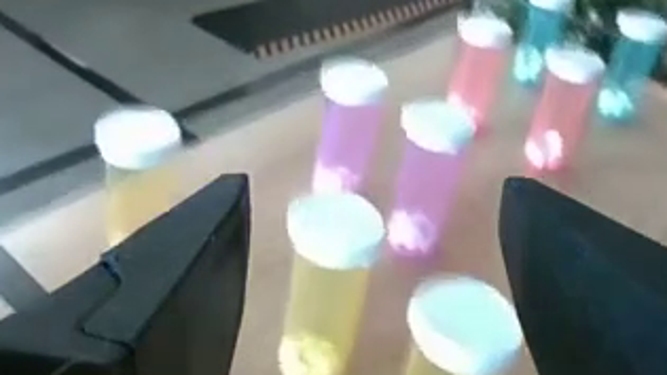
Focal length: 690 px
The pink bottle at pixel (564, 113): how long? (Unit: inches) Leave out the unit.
2.6
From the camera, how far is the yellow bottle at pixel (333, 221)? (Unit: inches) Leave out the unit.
7.6
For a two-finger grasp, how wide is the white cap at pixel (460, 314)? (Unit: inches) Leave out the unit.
1.1
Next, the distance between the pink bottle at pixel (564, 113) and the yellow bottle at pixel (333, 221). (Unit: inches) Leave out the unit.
7.4
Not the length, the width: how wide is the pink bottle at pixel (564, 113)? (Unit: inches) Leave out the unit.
1.1
